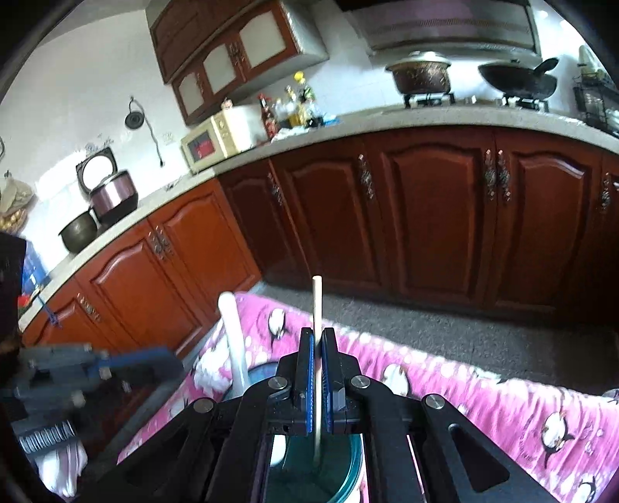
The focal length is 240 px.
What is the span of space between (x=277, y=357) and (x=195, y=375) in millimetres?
139

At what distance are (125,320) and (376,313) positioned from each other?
1128mm

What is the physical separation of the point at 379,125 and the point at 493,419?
2.312 ft

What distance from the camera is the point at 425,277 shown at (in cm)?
83.6

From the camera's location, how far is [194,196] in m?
1.003

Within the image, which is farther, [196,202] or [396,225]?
[196,202]

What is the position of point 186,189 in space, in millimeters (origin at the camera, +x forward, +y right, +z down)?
(953, -585, -400)

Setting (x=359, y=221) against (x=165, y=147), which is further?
(x=165, y=147)

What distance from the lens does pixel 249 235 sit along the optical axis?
1.241 m

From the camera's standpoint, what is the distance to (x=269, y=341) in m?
0.330

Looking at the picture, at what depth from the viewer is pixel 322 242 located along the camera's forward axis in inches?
39.71

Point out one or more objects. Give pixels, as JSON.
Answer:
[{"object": "single wooden chopstick", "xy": [316, 310]}]

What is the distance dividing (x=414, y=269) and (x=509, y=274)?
375 millimetres

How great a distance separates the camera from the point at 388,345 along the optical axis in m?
0.252

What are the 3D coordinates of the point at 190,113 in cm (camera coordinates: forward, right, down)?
(122.1, -84.9, -112.3)

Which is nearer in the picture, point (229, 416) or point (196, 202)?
point (229, 416)

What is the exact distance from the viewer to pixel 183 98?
1150mm

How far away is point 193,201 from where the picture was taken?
1002mm
